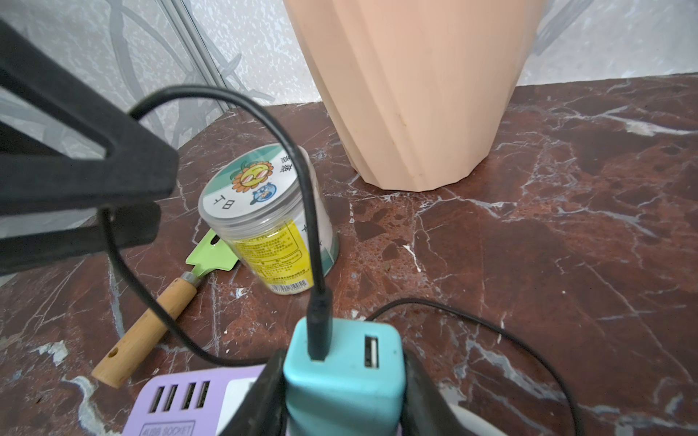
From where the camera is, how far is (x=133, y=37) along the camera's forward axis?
1.529 ft

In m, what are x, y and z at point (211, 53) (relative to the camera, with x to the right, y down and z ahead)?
(-0.295, -0.352, 0.557)

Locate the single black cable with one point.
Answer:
(311, 218)

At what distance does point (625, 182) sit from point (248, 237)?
0.291m

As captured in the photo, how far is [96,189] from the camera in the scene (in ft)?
0.197

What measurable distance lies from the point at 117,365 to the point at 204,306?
6.4 cm

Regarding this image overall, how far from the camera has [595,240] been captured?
172 millimetres

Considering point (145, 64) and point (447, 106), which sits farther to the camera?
point (145, 64)

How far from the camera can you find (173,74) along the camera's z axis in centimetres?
53.0

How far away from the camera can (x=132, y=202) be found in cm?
6.7

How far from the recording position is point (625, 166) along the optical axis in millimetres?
205

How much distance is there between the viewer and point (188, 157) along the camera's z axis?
45.8 centimetres

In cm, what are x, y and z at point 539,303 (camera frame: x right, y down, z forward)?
(12.6, 5.0, 15.5)

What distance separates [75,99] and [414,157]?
0.195 m

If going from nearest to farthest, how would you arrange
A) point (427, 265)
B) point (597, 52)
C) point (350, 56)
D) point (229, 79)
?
point (350, 56) < point (427, 265) < point (597, 52) < point (229, 79)

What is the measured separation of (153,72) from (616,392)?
73.6cm

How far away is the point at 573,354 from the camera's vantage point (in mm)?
135

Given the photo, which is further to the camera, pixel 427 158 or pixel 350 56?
pixel 427 158
